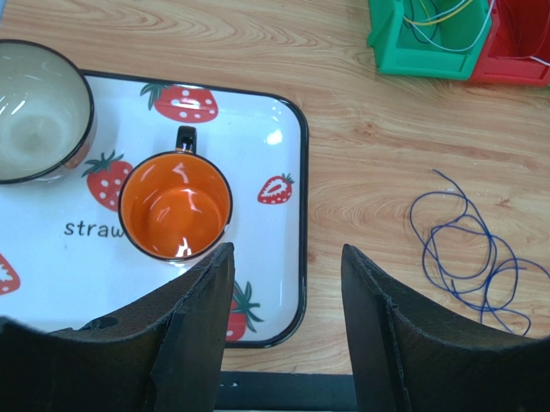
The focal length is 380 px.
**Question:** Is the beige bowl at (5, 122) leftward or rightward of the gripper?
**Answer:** Left, judging by the image.

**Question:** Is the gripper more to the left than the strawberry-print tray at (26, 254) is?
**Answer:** No.

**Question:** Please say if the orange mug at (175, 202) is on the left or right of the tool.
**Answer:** Looks like left.

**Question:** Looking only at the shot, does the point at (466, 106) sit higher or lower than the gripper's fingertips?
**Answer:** The point at (466, 106) is higher in the shot.

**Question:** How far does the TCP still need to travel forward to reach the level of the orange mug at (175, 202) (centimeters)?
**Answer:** 15.9 cm along the approach axis.

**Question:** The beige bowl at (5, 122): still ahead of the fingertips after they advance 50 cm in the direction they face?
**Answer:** No.

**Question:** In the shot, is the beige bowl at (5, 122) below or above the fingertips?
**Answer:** The beige bowl at (5, 122) appears above the fingertips in the shot.

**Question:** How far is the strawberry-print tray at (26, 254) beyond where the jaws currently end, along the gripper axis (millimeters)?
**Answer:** I'd say 102 mm.

